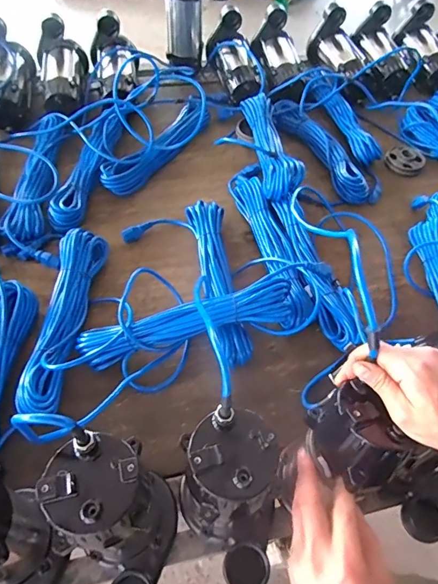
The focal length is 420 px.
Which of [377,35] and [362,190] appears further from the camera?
[377,35]

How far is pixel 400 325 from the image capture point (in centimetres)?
75.6

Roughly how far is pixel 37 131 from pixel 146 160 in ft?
0.893

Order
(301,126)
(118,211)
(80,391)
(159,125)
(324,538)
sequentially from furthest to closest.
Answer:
(159,125), (301,126), (118,211), (80,391), (324,538)

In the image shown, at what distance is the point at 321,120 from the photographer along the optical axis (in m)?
1.067

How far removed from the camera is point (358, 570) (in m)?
0.344

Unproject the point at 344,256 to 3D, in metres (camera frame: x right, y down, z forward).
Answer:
(0.253, -0.071, 0.842)

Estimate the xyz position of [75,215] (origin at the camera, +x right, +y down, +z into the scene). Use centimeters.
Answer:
(-27.9, -15.0, 82.8)

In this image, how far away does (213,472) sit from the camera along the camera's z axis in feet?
1.258

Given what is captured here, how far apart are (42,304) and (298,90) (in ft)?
2.650

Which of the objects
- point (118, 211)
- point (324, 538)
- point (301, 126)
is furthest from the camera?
point (301, 126)

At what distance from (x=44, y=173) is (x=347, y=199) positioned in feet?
2.097

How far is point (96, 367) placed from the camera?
2.169 ft

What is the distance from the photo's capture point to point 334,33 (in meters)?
1.198

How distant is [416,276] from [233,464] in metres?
0.591

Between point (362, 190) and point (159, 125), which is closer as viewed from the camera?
point (362, 190)

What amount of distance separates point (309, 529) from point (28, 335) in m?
0.526

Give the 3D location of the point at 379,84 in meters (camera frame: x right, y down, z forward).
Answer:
(0.437, -0.565, 1.141)

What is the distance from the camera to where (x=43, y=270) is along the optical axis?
2.655 feet

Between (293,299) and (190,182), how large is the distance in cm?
39.7

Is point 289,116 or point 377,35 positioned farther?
point 377,35

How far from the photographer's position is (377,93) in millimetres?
1148

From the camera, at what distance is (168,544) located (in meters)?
0.532
